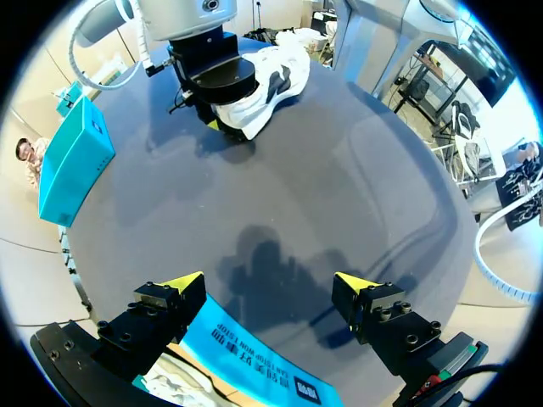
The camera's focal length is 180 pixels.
Q1. How far back from the lens is the spot at [174, 225]? Measure in centimeters.
A1. 29.6 centimeters

Q2. how far away is the spot at [299, 163] from the camera in this shot
Measure in centimeters.
A2. 32.7 centimeters

Q3. Give me the range from the camera to the spot at [156, 86]. Measure in centimeters.
A3. 41.0 centimeters

Q4. need distance the spot at [156, 86] to the spot at [165, 209]
Measure in centimeters.
A4. 46.5 centimeters

Q5. From this vantage point, how far off is the spot at [165, 209]? Measure in centimeters.
A5. 30.3 centimeters

